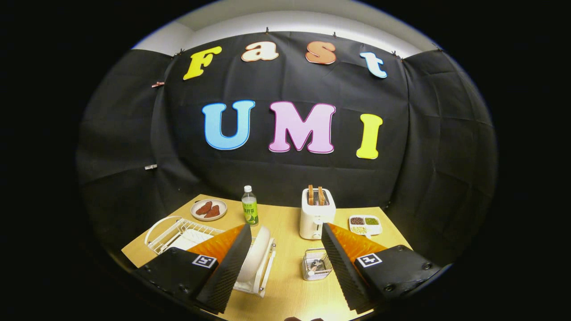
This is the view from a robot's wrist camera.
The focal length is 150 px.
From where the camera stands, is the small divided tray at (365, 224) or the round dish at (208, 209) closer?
Pretty sure it's the small divided tray.

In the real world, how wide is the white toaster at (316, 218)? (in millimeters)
Approximately 119 millimeters.

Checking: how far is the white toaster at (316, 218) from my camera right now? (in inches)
18.1 inches from the camera.

